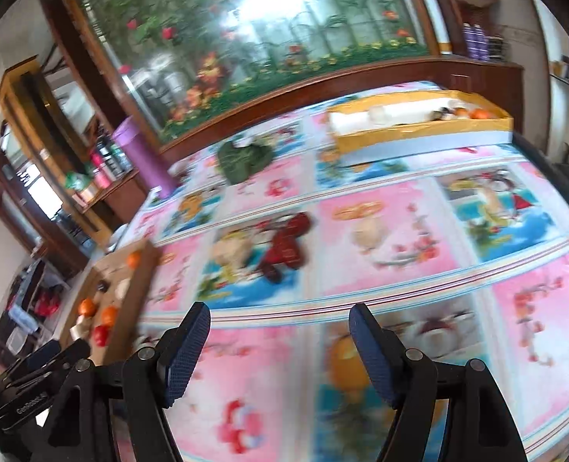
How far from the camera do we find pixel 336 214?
10.01 inches

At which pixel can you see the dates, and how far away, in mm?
(288, 243), 221 mm

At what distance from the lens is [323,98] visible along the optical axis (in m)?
1.098

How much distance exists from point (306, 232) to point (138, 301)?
24.0 cm

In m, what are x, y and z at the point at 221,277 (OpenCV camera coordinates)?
(-0.070, 0.051, 0.255)

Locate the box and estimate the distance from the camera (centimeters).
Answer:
[422,130], 24.4 centimeters

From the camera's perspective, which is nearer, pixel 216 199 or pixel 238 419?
pixel 238 419

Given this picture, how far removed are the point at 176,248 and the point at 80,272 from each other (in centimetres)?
377.3

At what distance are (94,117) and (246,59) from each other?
4.548 ft

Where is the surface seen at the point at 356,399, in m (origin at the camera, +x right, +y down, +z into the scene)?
(0.048, 0.109, 0.122)

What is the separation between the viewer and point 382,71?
0.946 metres

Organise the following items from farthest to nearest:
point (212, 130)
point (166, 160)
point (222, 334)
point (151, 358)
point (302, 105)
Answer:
point (166, 160)
point (212, 130)
point (302, 105)
point (222, 334)
point (151, 358)

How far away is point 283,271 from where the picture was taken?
0.745ft

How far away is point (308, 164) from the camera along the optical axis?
1.171ft

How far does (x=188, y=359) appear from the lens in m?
0.079

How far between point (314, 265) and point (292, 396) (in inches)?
4.67

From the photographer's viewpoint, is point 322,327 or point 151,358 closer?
point 151,358

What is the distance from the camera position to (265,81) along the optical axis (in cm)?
112.3

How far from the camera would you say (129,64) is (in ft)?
3.165
